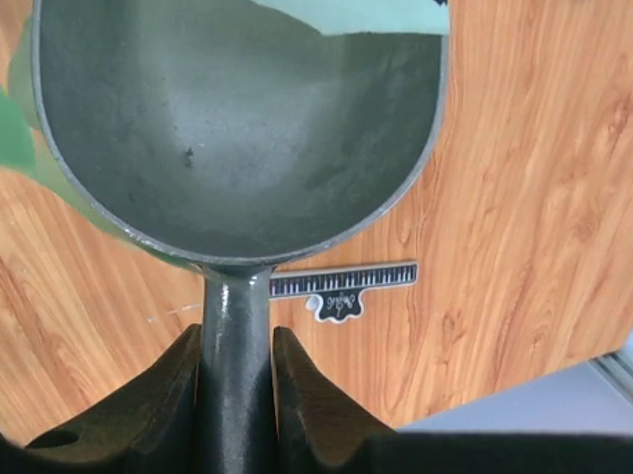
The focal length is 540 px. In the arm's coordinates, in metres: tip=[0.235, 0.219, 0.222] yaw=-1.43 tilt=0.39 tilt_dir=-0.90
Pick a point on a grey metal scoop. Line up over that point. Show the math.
Grey metal scoop: at (235, 136)
Spot straight below the gripper: (131, 87)
Error right in the picture ≈ 0.007 m
Error up in the picture ≈ 0.049 m (as if seen from straight overhead; perspective puts the point's pixel below the landing spot)
Picture right, in the arm's axes = (cos(yaw), sin(yaw)) = (cos(-1.43), sin(-1.43)) = (0.140, -0.990)
Picture up, in the arm's axes = (-sin(yaw), cos(yaw)) = (0.990, 0.140)
Move = error right * picture right + error up * picture up = 0.007 * (0.140, -0.990) + 0.049 * (0.990, 0.140) = (0.049, 0.000) m
Target = tip + move = (0.235, 0.219) + (0.049, 0.000) = (0.284, 0.219) m
Length of the move = sqrt(0.049^2 + 0.000^2) = 0.049 m
Lined up to begin with (within 0.02 m)? 0.049 >= 0.02, so no
